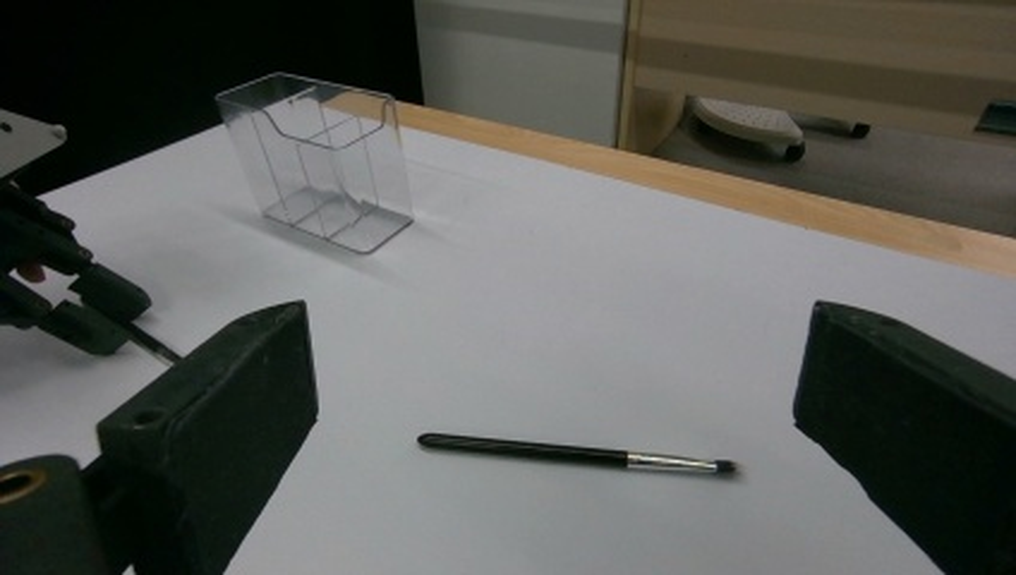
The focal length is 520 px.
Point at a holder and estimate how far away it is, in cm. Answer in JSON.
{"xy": [319, 164], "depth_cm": 34.7}
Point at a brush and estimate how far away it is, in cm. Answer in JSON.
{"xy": [576, 456], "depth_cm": 24.9}
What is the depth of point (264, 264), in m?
0.383
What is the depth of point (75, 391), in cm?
29.4
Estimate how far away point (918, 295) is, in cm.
32.8
